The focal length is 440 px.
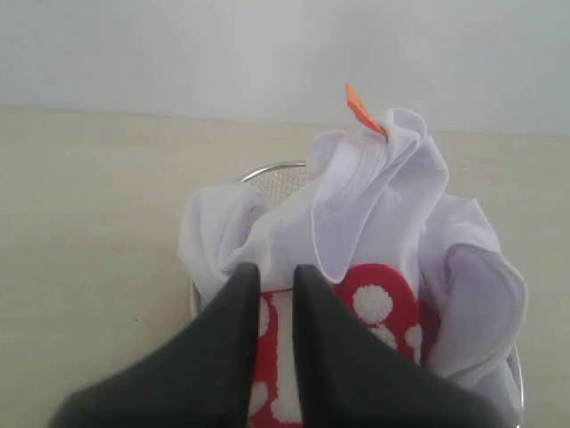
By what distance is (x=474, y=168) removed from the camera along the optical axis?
0.607m

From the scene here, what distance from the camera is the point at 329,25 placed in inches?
24.18

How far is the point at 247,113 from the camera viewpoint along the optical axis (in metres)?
0.688

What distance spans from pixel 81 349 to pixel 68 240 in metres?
0.128

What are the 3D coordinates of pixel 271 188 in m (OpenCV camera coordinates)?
(-0.013, -0.006, 0.449)

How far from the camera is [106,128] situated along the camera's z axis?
60.7 cm

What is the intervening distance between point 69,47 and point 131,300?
42.6 centimetres

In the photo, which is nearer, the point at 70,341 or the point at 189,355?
the point at 189,355

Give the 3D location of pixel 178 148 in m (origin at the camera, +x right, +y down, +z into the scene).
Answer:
(-0.139, -0.060, 0.579)

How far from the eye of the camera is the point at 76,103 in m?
0.653

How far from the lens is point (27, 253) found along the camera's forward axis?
377 mm

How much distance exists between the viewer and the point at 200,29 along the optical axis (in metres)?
0.604

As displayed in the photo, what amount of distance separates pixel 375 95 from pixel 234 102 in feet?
0.726

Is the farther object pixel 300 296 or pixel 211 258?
pixel 211 258

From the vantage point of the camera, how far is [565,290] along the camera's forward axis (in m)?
0.408

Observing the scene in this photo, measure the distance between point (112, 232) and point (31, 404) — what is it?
17.0 centimetres

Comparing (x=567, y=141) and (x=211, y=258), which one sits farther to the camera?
(x=567, y=141)
